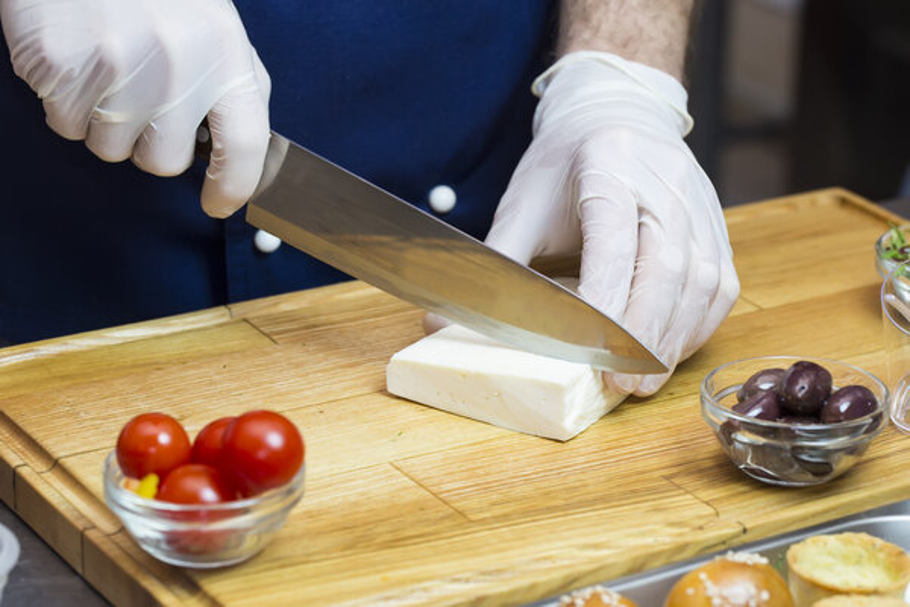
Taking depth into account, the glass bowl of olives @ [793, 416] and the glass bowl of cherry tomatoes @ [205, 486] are 25.9 cm apart.
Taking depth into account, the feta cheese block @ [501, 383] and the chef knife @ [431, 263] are 6.7 cm apart.
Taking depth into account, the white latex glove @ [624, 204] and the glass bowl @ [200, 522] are 29.3 cm apart.
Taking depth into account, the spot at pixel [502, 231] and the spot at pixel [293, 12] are 16.4 cm apart.
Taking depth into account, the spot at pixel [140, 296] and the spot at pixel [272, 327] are 10.4 cm apart.
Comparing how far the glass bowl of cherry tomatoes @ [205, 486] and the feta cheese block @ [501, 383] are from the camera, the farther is the feta cheese block.
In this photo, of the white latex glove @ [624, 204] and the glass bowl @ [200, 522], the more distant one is the white latex glove.
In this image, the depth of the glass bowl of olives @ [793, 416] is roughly 85.9 cm.
